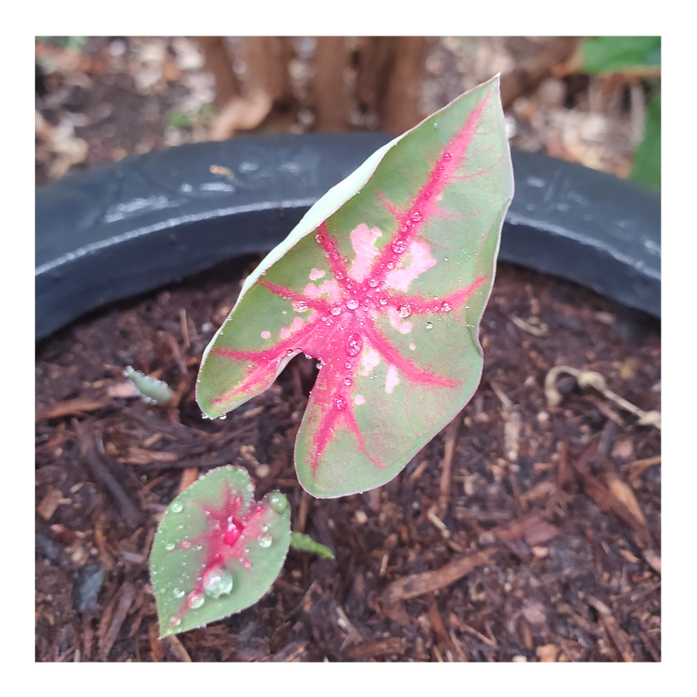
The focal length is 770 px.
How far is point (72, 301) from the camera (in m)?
0.231
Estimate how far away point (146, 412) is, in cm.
23.3
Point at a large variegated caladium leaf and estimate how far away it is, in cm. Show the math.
Pixel: (378, 299)
Edge pixels: (297, 473), (496, 79)
Apparent size = √((496 − 297)² + (473 − 79)²) = 441 px
Physical size ≈ 9.9 cm
Depth = focal length × physical size ÷ apparent size = 770 × 9.9 ÷ 441 = 17.3 cm
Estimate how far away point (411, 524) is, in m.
0.228
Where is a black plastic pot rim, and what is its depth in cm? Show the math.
Pixel: (274, 196)
Edge pixels: (35, 221), (659, 217)
Apparent size = √((659 − 35)² + (221 − 217)²) = 624 px
Physical size ≈ 18.8 cm
Depth = focal length × physical size ÷ apparent size = 770 × 18.8 ÷ 624 = 23.2 cm
